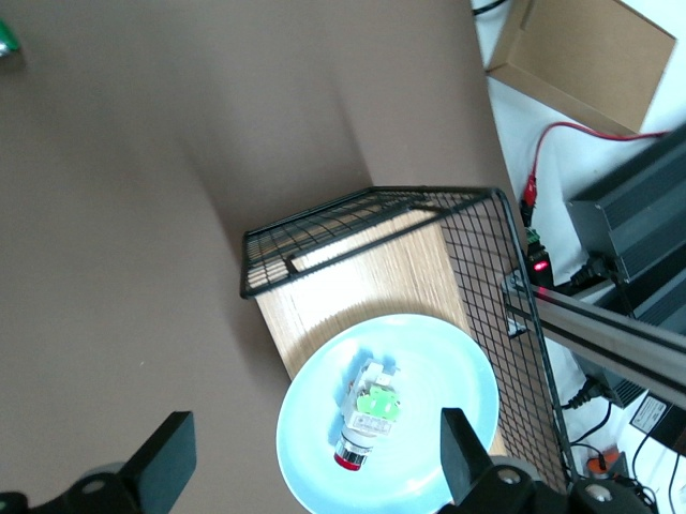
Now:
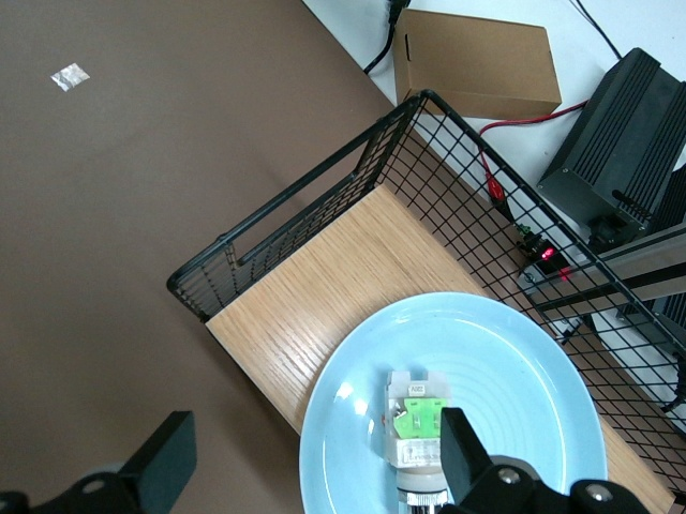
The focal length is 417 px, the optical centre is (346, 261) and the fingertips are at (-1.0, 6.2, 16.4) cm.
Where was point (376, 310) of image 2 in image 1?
[380, 312]
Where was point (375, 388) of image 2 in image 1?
[354, 362]
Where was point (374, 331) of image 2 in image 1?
[372, 324]
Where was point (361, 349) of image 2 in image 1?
[357, 333]
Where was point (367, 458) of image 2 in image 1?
[329, 404]
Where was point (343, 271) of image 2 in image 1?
[367, 267]
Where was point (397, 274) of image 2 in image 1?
[407, 283]
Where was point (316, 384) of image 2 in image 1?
[315, 353]
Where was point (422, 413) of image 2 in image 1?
[379, 399]
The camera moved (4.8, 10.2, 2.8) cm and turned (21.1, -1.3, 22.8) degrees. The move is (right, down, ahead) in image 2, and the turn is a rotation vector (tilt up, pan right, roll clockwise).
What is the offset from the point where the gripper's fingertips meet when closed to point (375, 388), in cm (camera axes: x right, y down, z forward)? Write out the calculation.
Same point in image 1: (354, 362)
Lens distortion: small
With the camera's turn undone = (354, 362) rotated by (-21.1, 1.3, -22.8) degrees = (445, 529)
Parallax in y = 529 - 388 = 141 px
Pixels from centre = 529 - 261 = 268 px
Depth = (focal length · move down - pixels from centre · move ahead) / parallax = (417 · 10.2 - 268 · 2.8) / 141 = (4253.4 - 750.4) / 141 = 3503 / 141 = 24.8 cm
Right of the camera = (x - centre x) · depth / focal length = (375 - 346) · 24.8 / 417 = 1.7 cm
Down from the camera = (y - centre y) · depth / focal length = (388 - 261) · 24.8 / 417 = 7.6 cm
Offset = (right, down, depth) - fingertips = (1.7, 7.6, 24.8) - (-1.0, 6.2, 16.4) = (2.7, 1.4, 8.4) cm
Would closing now pinch that exact spot? no
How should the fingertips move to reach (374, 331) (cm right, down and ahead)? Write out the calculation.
Same point in image 1: (372, 324)
Lens distortion: small
With the camera's turn undone = (372, 324) rotated by (-21.1, 1.3, -22.8) degrees = (444, 474)
Parallax in y = 474 - 331 = 143 px
Pixels from centre = 474 - 261 = 213 px
Depth = (focal length · move down - pixels from centre · move ahead) / parallax = (417 · 10.2 - 213 · 2.8) / 143 = (4253.4 - 596.4) / 143 = 3657 / 143 = 25.6 cm
Right of the camera = (x - centre x) · depth / focal length = (374 - 346) · 25.6 / 417 = 1.7 cm
Down from the camera = (y - centre y) · depth / focal length = (331 - 261) · 25.6 / 417 = 4.3 cm
Offset = (right, down, depth) - fingertips = (1.7, 4.3, 25.6) - (-1.0, 6.2, 16.4) = (2.7, -1.9, 9.2) cm
Would closing now pinch that exact spot? no
